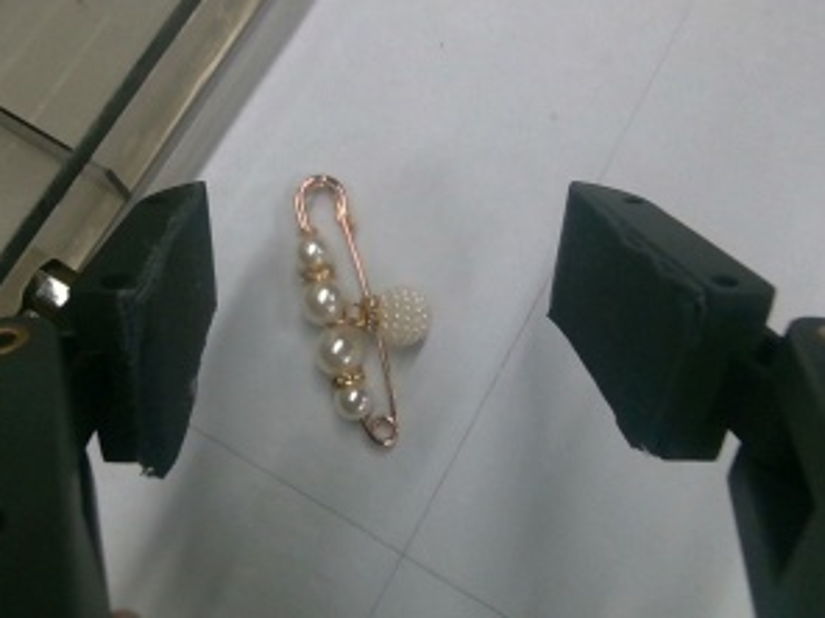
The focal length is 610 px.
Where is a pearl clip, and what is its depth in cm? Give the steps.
Location: (391, 315)
Edge pixels: (332, 180), (397, 428)
Size in pixels = √((397 - 332)² + (428 - 180)²) = 256 px
True size ≈ 5.3 cm
Distance = focal length × true size / size in pixels = 610 × 5.3 / 256 = 12.6 cm
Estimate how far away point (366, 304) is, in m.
0.121
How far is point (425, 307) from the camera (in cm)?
12.3
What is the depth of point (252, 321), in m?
0.125
